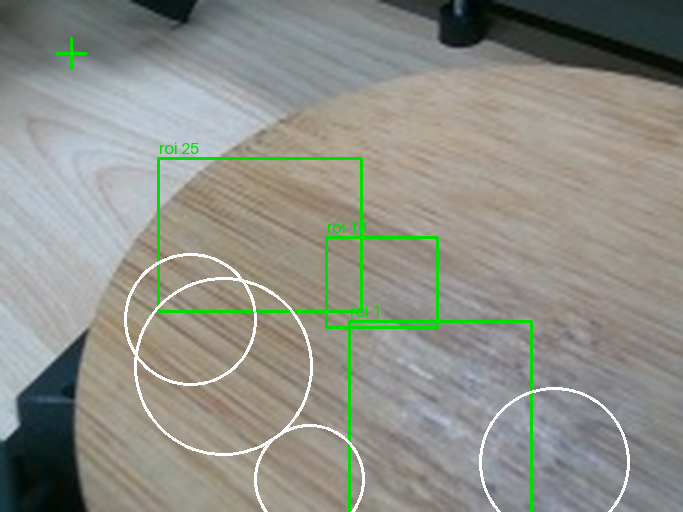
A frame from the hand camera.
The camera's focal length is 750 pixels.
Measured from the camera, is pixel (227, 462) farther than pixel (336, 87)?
No

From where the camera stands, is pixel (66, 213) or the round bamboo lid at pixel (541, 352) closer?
The round bamboo lid at pixel (541, 352)

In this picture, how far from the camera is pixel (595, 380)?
6.3 cm

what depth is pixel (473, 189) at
8.3 cm

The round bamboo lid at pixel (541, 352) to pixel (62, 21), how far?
29.2 cm

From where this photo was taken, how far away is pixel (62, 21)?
30.8 cm

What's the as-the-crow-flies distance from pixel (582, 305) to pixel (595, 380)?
0.9 cm

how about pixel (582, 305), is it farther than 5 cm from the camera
Yes

